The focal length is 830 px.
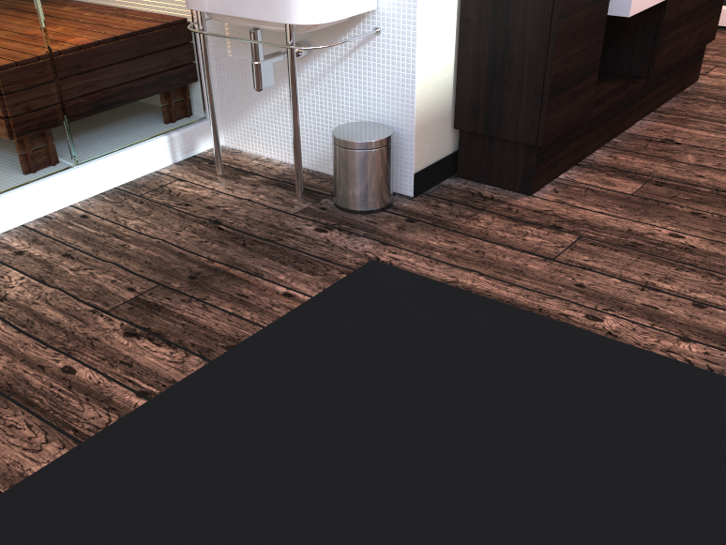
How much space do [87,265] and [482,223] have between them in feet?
4.41

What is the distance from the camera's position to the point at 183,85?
341 centimetres

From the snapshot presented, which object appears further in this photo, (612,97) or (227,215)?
(612,97)

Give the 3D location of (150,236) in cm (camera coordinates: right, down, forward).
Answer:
(-74, -12, 286)

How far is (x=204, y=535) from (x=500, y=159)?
2.64m

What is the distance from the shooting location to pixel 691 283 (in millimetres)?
2540

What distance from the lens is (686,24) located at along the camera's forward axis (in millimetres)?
3827

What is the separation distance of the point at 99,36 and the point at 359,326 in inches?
98.5

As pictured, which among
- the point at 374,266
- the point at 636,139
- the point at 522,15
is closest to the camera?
the point at 374,266

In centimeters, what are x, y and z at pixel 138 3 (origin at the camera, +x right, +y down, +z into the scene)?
(-85, -101, 311)

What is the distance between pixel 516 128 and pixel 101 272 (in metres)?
1.53

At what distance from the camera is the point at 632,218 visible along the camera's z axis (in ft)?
9.65

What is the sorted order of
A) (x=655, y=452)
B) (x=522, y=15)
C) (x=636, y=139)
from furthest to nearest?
(x=636, y=139) → (x=522, y=15) → (x=655, y=452)

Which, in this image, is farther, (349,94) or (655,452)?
(349,94)

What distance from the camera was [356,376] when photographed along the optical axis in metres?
0.82

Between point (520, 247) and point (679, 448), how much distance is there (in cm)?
206

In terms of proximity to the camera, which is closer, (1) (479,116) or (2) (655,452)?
(2) (655,452)

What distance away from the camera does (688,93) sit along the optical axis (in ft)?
13.7

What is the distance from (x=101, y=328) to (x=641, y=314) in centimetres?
154

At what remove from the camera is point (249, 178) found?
3309mm

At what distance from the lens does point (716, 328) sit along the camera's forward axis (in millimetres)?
2324

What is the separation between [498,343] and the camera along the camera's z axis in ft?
2.86

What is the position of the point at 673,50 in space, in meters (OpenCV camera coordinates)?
(1.38, -0.99, 3.79)
